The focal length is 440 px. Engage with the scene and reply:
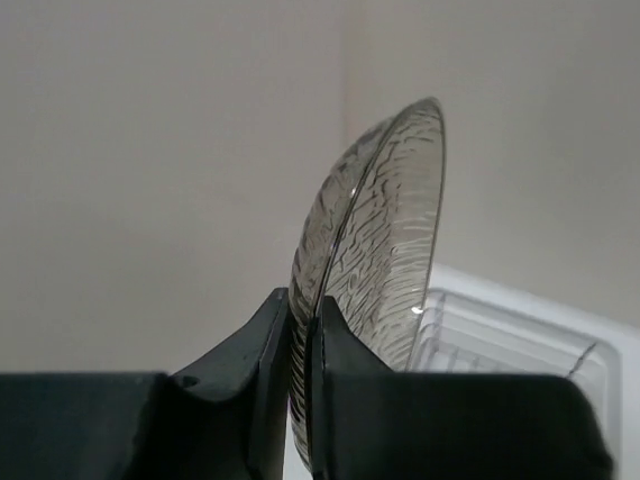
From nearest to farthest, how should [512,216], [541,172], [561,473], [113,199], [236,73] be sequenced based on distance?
[561,473] → [113,199] → [236,73] → [541,172] → [512,216]

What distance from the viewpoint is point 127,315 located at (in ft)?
1.38

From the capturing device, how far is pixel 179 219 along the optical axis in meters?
0.44

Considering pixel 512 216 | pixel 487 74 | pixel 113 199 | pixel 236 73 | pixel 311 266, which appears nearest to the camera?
pixel 311 266

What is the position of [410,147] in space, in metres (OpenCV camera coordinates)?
(0.034, -0.034, 0.165)

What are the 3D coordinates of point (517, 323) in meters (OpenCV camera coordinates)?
(0.322, 0.136, 0.713)

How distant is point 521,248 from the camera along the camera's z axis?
68.1 centimetres

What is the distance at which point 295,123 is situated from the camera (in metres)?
0.59

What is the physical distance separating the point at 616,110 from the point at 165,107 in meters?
0.49

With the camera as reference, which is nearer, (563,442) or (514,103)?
(563,442)

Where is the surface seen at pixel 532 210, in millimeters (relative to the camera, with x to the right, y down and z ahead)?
(306, -42, 631)

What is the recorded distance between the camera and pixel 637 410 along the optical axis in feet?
1.96

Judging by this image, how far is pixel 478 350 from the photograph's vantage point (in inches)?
26.63

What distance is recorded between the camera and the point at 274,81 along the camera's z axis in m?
0.52

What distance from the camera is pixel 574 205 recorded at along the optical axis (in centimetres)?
59.6

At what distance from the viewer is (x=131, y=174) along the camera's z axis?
376 millimetres

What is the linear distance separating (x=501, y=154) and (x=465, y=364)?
31.1 cm

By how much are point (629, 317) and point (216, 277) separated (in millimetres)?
619

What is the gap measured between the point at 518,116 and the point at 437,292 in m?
0.32

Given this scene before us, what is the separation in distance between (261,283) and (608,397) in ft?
1.71

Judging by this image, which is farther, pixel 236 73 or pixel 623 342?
pixel 623 342

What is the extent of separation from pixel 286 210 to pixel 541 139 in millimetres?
352

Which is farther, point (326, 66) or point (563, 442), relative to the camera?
point (326, 66)
